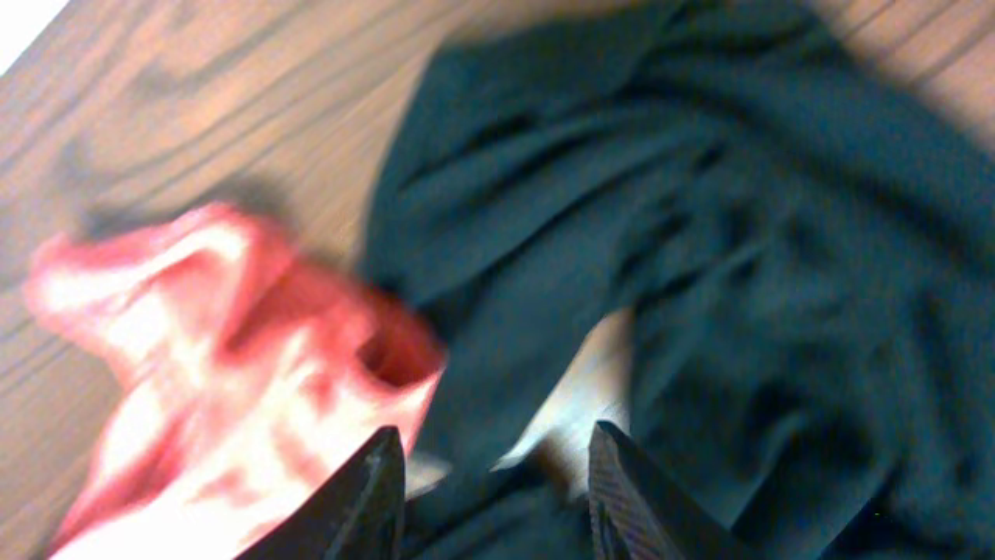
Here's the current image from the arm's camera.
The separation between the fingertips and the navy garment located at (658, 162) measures 16 centimeters.
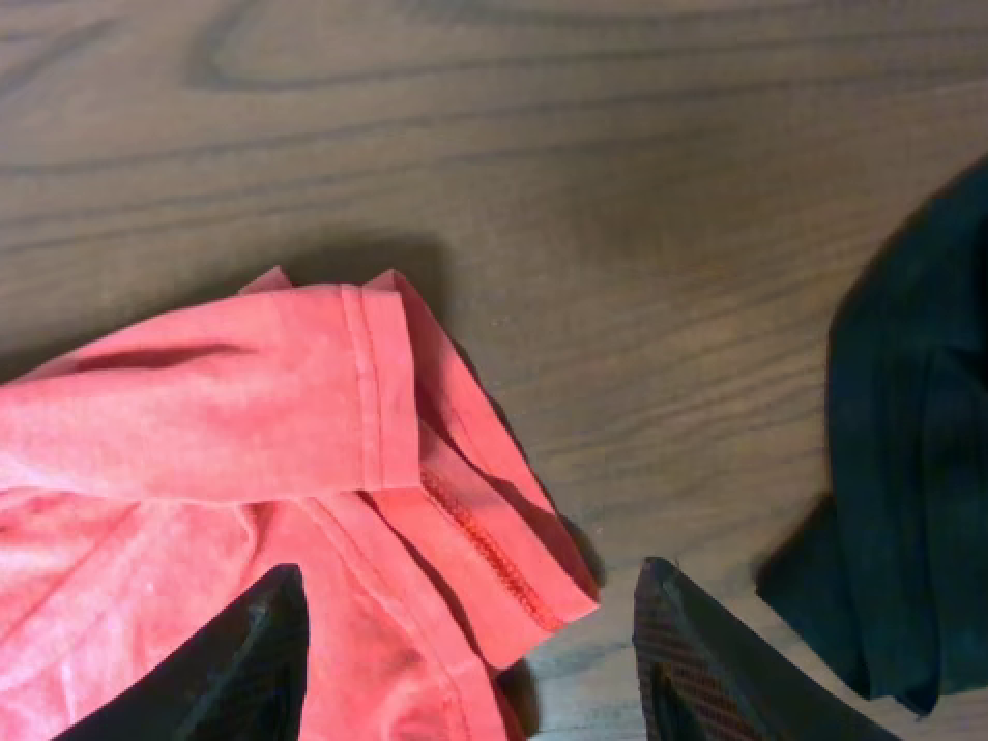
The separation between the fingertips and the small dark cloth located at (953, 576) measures 17 centimeters.
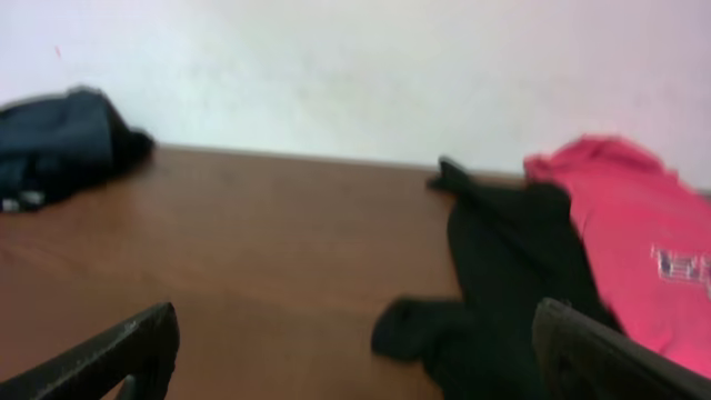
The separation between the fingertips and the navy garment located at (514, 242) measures 36 centimeters.
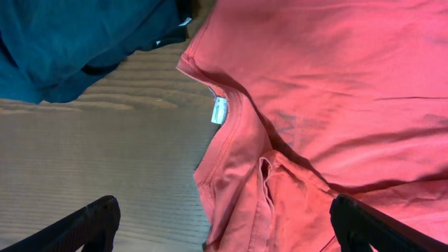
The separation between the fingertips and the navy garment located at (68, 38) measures 18 centimeters.
